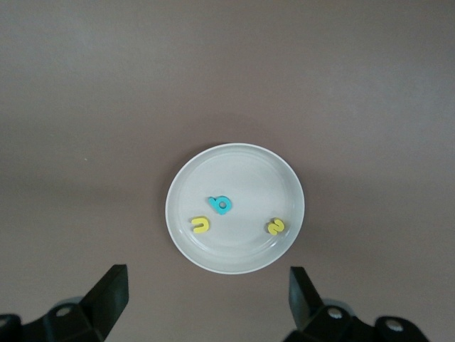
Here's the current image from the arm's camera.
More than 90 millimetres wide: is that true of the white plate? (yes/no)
Yes.
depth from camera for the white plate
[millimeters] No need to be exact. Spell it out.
Four hundred sixteen millimetres.
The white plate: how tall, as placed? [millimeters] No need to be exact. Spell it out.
Twenty millimetres.
